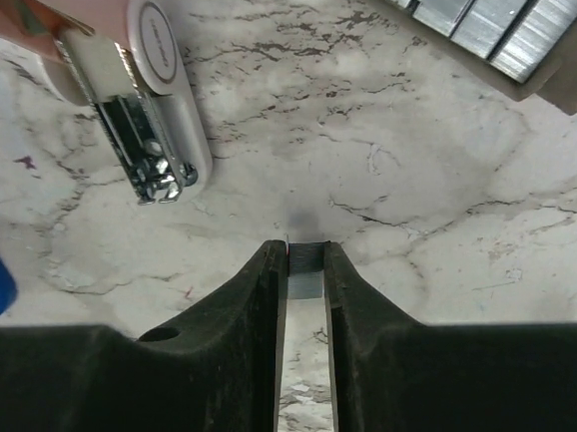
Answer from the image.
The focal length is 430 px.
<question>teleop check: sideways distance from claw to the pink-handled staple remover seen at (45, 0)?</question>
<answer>44 mm left</answer>
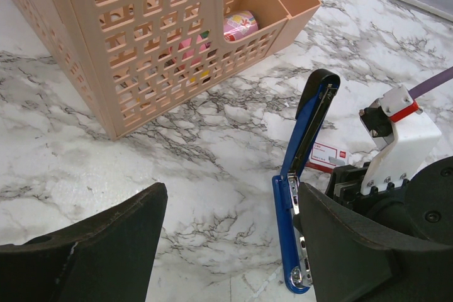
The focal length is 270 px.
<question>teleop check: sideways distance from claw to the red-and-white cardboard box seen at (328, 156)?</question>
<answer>131 mm right</answer>
